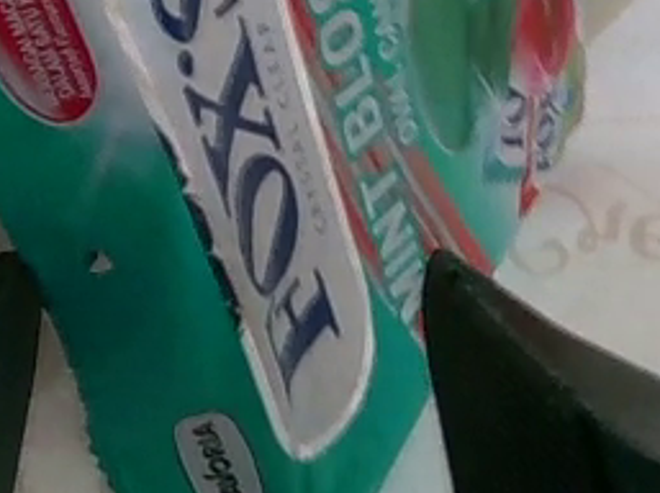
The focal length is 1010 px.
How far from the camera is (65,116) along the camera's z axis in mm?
124

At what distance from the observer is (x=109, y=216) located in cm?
13.0

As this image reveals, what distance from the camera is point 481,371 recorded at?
0.367ft

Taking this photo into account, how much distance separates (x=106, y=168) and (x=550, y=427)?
66mm

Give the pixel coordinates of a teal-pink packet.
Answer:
(268, 157)

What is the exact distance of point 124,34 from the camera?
0.122 metres

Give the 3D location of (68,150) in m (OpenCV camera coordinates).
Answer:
(-0.033, -0.012, 0.126)

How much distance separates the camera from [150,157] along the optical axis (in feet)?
0.420

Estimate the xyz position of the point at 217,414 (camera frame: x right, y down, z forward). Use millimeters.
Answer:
(-16, 23, 144)

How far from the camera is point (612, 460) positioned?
0.249ft

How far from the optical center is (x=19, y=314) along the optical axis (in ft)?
0.418

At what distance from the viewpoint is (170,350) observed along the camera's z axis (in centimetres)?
13.9
